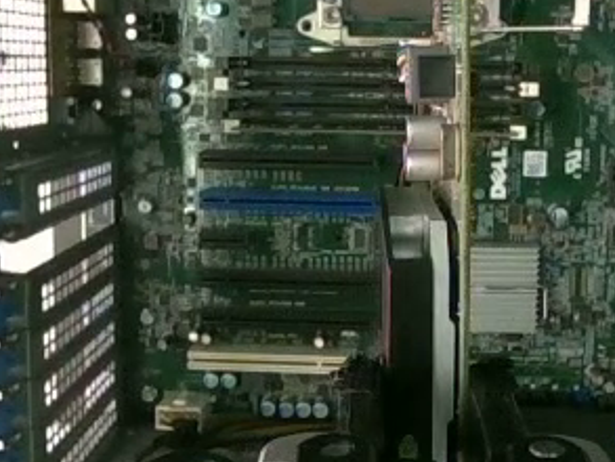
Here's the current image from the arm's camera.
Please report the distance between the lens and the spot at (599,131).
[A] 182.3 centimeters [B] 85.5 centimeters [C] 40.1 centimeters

C

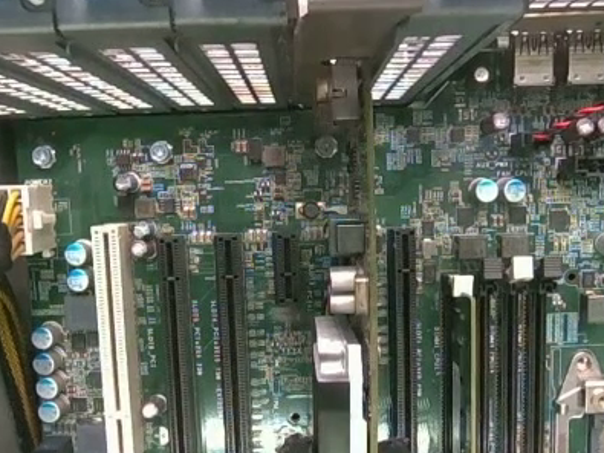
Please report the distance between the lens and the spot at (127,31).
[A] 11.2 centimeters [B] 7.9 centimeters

A

